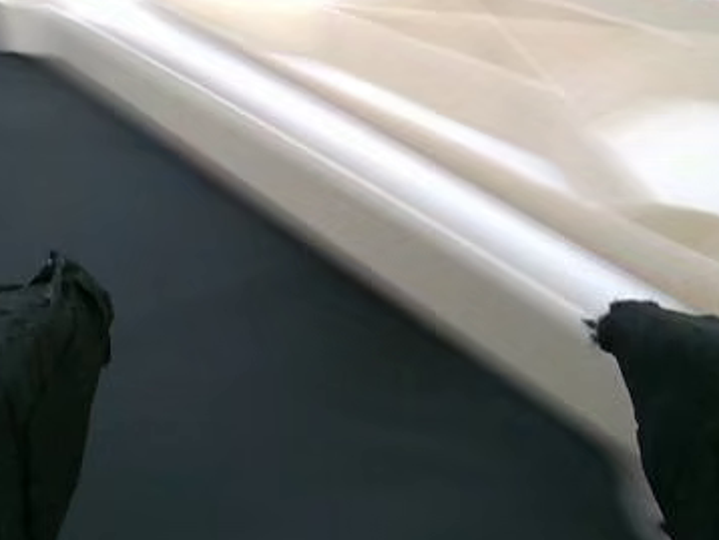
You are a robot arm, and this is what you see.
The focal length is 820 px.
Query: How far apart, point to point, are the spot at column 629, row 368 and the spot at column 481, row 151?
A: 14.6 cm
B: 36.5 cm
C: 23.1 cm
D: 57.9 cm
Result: C
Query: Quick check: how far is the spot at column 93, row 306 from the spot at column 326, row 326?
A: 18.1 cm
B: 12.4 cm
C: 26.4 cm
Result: A
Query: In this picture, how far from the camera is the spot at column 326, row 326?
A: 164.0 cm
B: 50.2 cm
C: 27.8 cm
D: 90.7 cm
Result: C
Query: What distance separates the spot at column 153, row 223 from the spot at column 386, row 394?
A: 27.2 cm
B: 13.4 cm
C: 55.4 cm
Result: B
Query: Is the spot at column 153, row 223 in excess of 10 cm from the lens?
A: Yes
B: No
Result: A
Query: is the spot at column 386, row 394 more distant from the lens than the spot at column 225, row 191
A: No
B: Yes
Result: A
